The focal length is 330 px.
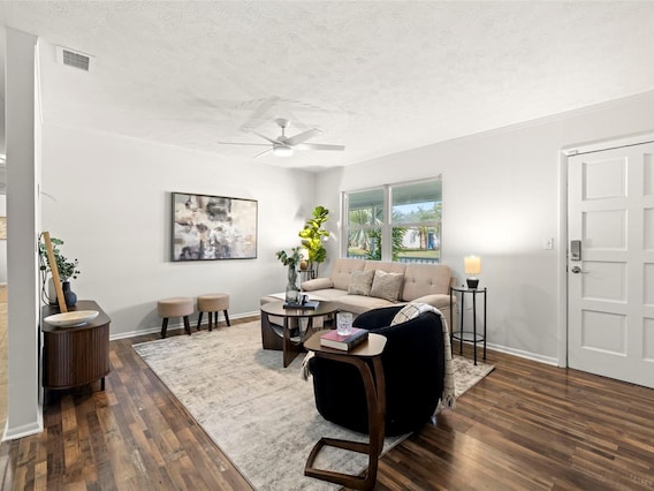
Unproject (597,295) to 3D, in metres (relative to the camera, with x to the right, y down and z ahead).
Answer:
(2.69, 0.50, 3.26)

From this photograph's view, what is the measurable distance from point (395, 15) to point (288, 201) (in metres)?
4.45

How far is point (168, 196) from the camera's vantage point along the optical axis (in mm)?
4915

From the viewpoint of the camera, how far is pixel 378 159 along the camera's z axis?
5446 millimetres

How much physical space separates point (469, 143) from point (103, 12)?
386 centimetres

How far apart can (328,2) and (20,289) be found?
8.67 feet

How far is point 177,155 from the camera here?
4.97 m

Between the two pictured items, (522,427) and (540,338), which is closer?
(522,427)

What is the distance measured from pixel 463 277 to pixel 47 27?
15.0ft

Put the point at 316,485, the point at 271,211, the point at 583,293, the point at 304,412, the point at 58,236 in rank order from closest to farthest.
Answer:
the point at 316,485 < the point at 304,412 < the point at 583,293 < the point at 58,236 < the point at 271,211

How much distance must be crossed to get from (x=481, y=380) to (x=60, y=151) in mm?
5349

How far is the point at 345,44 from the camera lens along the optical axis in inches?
91.0

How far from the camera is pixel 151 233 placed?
479 centimetres

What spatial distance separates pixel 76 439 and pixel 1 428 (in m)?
0.63

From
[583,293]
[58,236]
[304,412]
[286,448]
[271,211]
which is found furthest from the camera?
[271,211]

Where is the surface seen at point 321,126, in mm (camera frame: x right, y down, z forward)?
(-56, -1404, 3946)

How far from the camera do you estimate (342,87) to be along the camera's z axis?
294 cm

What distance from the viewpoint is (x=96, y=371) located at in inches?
111

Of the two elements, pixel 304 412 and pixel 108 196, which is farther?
pixel 108 196

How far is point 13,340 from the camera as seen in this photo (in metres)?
2.24

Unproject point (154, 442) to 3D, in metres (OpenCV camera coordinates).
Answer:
(-1.11, 1.27, 2.19)

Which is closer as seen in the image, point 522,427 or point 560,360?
point 522,427

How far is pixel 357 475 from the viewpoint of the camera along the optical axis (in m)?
1.84
